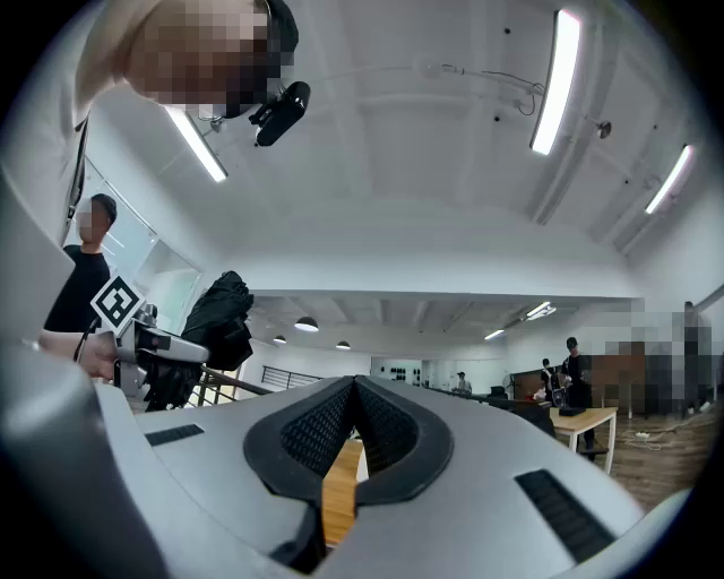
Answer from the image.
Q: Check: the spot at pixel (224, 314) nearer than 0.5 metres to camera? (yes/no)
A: yes
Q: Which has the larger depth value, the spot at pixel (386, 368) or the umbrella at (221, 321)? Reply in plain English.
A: the spot at pixel (386, 368)
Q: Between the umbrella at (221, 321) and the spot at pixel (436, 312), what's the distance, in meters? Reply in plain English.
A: Best guess: 6.07 metres.
